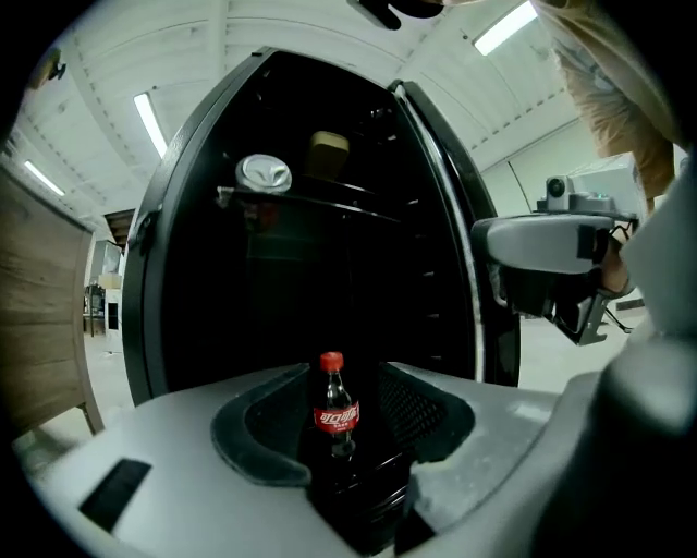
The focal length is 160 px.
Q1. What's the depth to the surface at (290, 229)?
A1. around 407 mm

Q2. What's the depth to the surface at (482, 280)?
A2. around 210 mm

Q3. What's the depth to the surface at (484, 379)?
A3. around 195 mm

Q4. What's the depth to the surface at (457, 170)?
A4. around 216 mm

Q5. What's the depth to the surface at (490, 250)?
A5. around 72 mm

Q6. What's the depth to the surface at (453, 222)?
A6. around 222 mm

